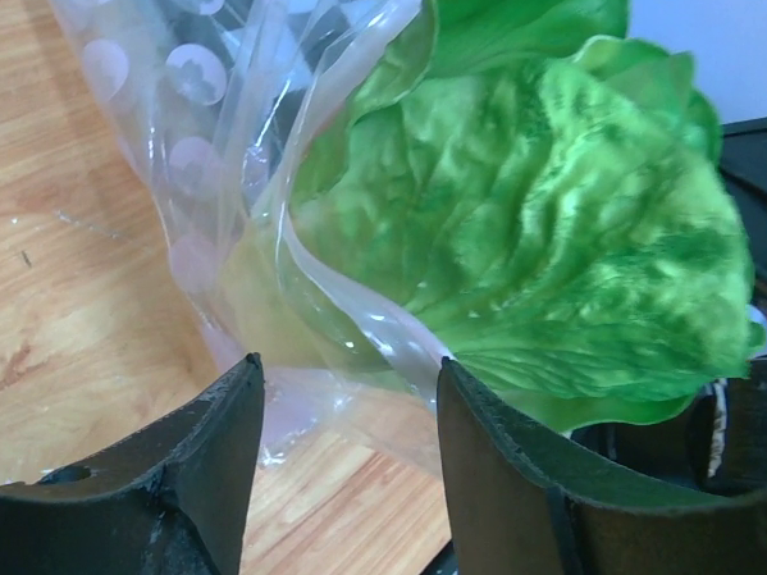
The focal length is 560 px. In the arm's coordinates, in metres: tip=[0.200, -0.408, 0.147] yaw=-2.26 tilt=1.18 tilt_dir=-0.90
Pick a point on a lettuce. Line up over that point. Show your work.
Lettuce: at (510, 195)
Spot straight below the gripper: (225, 399)
Gap right in the image ≈ 0.038 m
Gap up in the image ≈ 0.050 m
Image right, in the arm's axes = (cos(yaw), sin(yaw)) = (cos(-2.26), sin(-2.26)) = (-0.636, -0.772)
Image up, in the arm's axes = (-sin(yaw), cos(yaw)) = (0.772, -0.636)
Move = gap right × image right + gap up × image up = 0.038 × (-0.636, -0.772) + 0.050 × (0.772, -0.636) = (0.014, -0.061) m
Target = tip + move = (0.200, -0.408) + (0.014, -0.061) = (0.214, -0.469) m
Length of the move = √(0.014² + (-0.061)²) = 0.063 m
Lined up already (within 0.02 m)? 0.063 ≥ 0.02, so no
